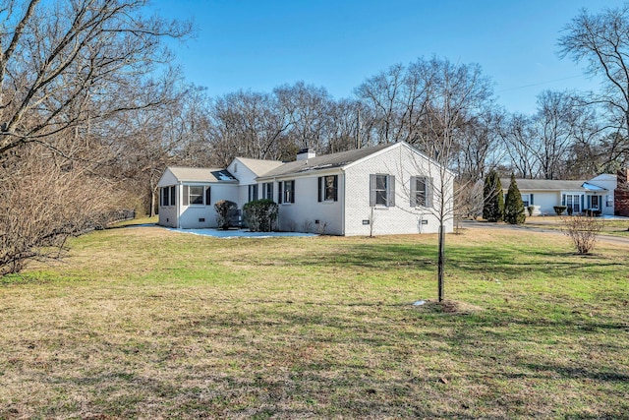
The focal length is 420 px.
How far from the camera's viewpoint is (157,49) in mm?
8984

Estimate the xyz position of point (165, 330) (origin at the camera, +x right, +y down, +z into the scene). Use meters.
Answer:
(-1.75, 1.42, 4.95)

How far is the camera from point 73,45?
28.1 ft

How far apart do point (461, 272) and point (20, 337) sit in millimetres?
7914

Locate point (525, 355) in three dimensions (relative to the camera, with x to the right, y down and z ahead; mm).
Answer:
(2084, 1438, 4176)

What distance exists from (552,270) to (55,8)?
1195 centimetres

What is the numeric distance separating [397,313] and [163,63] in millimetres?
7405

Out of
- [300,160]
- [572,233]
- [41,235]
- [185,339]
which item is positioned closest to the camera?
[185,339]

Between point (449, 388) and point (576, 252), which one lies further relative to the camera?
point (576, 252)

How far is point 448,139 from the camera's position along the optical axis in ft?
21.8

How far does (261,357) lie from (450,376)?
68.9 inches

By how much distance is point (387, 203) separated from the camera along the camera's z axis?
18.4 meters

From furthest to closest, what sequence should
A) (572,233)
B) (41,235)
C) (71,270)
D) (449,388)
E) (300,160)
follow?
(300,160), (572,233), (71,270), (41,235), (449,388)

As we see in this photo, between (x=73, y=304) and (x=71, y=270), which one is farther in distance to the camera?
(x=71, y=270)

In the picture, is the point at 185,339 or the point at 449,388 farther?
the point at 185,339

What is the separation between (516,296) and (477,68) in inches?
1452

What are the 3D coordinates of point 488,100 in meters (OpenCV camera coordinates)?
(16.19, -10.13, 39.22)

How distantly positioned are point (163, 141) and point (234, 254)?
23.0 meters

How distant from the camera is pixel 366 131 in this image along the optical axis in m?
44.7

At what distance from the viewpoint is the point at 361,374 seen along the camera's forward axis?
370 centimetres

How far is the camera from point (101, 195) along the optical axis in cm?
880

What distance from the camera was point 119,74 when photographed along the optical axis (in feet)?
29.1

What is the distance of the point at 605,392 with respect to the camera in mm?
3332
